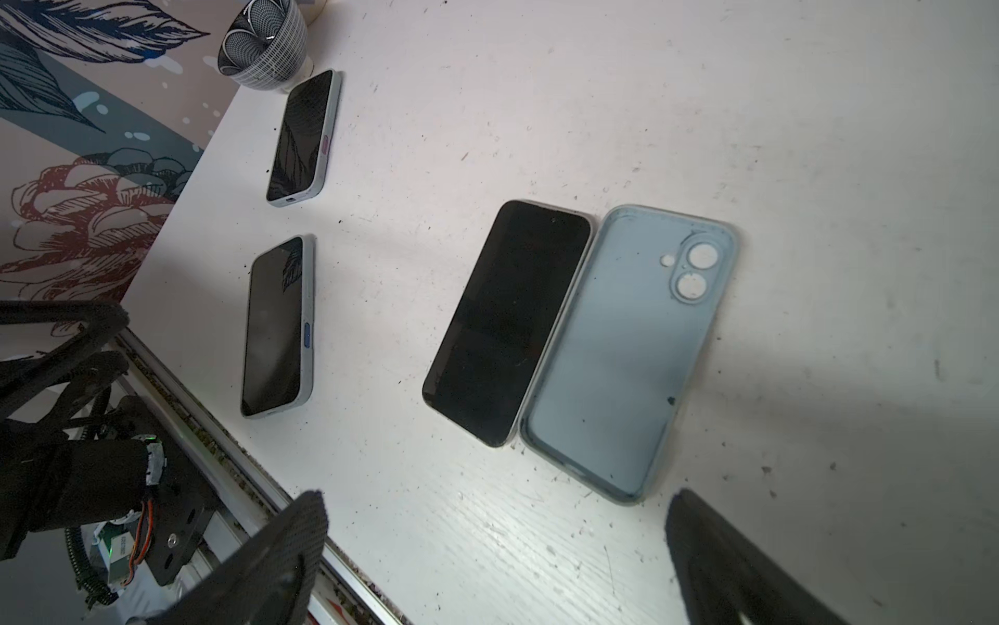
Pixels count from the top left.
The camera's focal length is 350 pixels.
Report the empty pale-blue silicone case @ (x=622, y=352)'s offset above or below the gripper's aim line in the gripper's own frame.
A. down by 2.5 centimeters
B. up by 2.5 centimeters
A
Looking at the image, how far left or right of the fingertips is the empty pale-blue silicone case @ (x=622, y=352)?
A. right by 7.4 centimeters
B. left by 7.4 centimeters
A
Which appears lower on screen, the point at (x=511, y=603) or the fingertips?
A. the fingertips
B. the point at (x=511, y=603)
B
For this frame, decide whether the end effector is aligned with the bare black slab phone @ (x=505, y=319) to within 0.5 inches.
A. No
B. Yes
A
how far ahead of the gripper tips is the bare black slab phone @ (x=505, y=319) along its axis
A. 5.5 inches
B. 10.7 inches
A
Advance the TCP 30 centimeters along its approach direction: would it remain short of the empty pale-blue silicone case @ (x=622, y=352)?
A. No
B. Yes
A
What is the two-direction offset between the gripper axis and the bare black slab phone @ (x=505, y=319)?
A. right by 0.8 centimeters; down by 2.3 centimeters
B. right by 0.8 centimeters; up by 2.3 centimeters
A
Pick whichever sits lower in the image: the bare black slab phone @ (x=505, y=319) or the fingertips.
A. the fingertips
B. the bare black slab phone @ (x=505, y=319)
A
